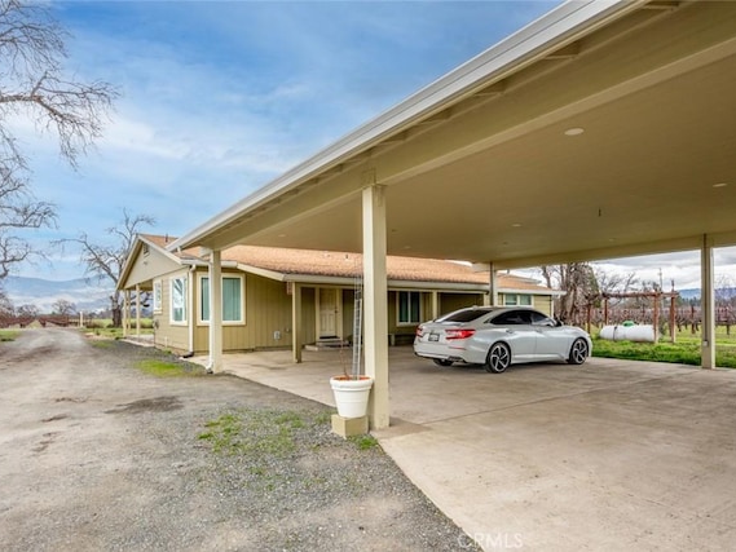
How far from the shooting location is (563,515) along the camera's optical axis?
10.4ft

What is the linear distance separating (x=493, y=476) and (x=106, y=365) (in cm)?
1082

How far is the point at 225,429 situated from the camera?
5402mm

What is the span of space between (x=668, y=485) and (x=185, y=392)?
6813 mm

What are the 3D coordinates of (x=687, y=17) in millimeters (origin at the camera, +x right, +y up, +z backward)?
(1787, 1448, -2703)

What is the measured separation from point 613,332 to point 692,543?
53.9 feet

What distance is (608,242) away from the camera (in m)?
12.0

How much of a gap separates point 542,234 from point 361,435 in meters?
7.35

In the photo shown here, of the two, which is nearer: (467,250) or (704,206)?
(704,206)

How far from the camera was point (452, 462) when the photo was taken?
420cm

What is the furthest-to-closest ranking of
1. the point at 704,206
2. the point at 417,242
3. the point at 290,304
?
the point at 290,304, the point at 417,242, the point at 704,206

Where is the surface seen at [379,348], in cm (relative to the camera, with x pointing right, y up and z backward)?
(13, -79, -523)

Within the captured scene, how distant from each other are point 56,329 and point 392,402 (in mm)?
32668

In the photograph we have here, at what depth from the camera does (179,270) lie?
14570 millimetres

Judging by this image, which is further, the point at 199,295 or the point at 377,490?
the point at 199,295

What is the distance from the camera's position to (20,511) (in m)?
3.32

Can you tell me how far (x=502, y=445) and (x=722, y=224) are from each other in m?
7.88

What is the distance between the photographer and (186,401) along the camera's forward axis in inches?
281

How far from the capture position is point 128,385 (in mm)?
8615

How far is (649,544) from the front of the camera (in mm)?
2767

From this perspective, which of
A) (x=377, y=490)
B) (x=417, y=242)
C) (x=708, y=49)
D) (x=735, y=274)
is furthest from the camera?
(x=735, y=274)

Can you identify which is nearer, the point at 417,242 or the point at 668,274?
the point at 417,242

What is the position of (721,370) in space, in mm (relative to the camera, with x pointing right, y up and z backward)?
(7496, -2005, -10271)
